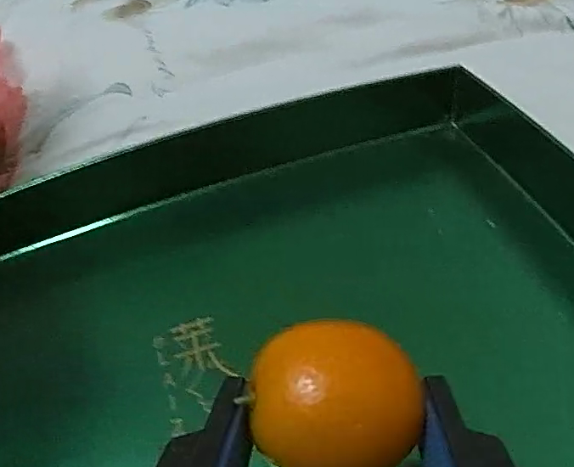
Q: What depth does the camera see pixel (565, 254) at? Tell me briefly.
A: Looks like 17.7 cm.
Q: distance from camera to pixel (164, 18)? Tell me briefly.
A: 37.9 cm or so.
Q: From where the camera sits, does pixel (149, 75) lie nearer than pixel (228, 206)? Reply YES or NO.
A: NO
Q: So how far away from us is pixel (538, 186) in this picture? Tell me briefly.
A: Estimated at 19.4 cm.
